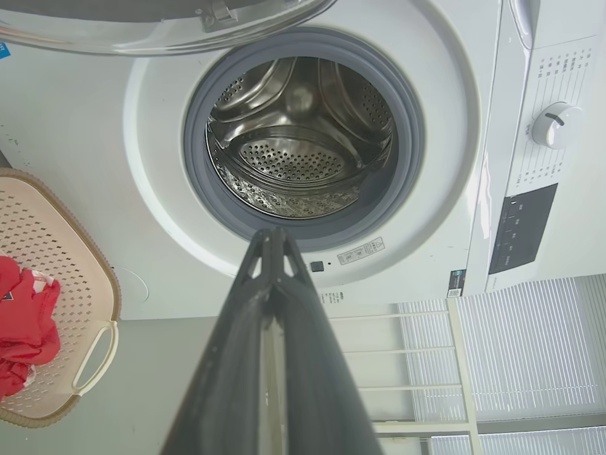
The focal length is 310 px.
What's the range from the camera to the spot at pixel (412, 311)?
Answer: 148.9 centimetres from the camera.
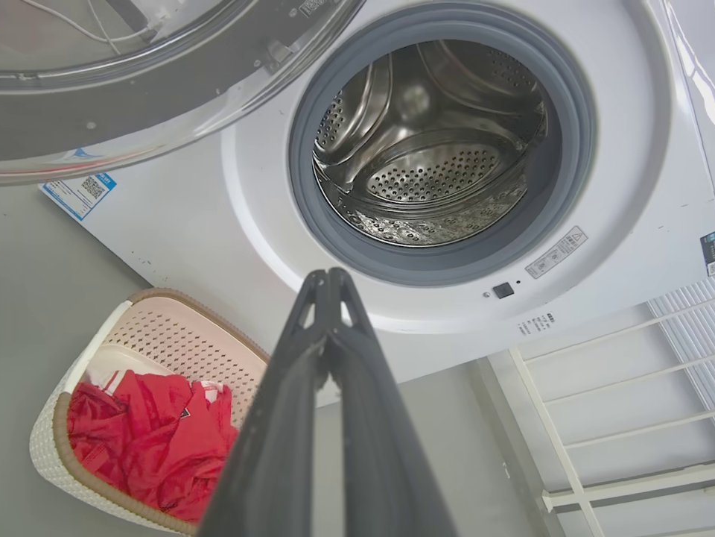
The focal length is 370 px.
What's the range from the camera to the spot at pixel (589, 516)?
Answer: 128.5 centimetres from the camera.
